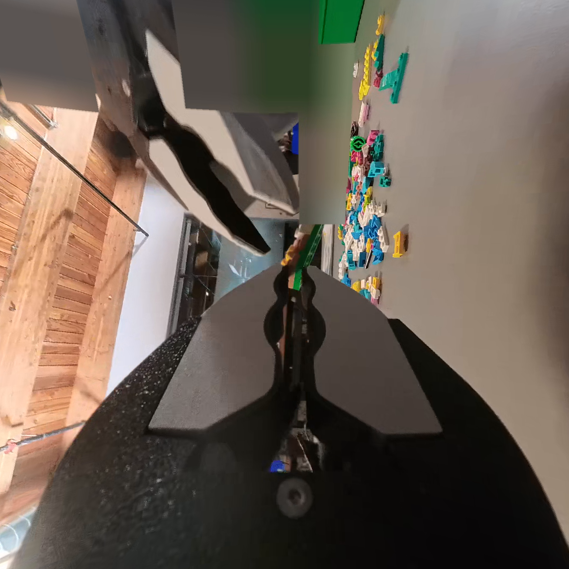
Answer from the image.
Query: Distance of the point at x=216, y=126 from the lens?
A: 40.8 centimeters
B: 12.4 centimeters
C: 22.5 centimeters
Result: B
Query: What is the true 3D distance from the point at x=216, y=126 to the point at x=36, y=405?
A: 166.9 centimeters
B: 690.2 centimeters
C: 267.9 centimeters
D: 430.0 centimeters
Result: D
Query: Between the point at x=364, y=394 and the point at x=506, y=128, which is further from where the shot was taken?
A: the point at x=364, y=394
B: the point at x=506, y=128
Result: B
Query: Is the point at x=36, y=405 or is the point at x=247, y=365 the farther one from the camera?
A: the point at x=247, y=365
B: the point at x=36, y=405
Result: B
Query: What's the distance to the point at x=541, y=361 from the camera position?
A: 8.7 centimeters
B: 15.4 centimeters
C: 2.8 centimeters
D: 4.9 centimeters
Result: A
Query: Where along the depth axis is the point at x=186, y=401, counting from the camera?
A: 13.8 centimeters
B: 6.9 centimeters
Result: B
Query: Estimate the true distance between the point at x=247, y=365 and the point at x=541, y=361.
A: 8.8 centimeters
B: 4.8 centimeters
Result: A
